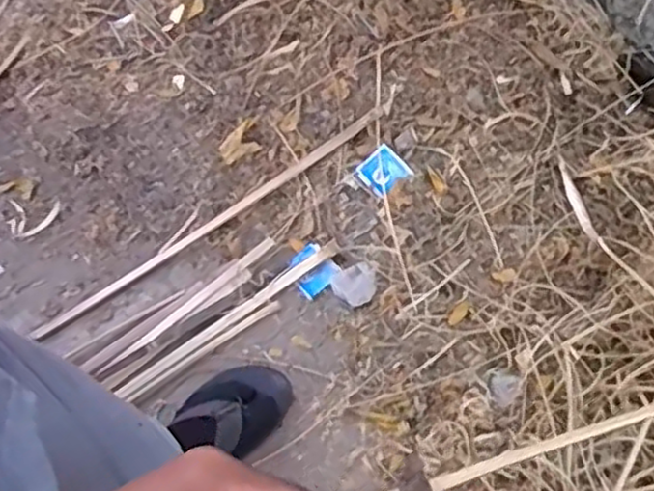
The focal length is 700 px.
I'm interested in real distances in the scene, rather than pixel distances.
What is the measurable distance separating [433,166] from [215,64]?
1.218 ft

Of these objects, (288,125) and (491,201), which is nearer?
(491,201)

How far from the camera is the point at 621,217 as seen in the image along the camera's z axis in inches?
35.42

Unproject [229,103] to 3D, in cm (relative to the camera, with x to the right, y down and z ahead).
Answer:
(-14.1, -20.7, 105.4)

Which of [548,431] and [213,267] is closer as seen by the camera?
[548,431]

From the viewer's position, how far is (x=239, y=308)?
93.6cm

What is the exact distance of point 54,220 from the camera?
1.02 m

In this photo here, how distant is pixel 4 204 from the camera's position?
41.40 inches

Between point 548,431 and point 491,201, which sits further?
point 491,201

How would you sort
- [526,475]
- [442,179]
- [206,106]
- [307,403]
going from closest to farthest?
[526,475] → [307,403] → [442,179] → [206,106]

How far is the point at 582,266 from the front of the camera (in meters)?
0.87

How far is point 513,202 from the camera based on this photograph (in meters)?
0.92

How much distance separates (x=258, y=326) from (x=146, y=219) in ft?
0.77

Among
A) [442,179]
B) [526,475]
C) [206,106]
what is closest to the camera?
[526,475]

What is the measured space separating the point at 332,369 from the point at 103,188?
1.418ft

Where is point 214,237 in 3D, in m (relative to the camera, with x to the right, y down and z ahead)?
(-0.154, -0.010, 0.990)

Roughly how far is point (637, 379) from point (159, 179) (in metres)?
0.70

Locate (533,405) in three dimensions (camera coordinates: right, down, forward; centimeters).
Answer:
(24.9, 19.3, 81.6)

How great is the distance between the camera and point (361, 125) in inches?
39.53

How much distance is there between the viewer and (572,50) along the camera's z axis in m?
1.00

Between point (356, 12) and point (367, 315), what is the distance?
46.4cm

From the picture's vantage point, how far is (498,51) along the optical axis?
3.372 feet

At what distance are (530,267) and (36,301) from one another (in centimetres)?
65.9
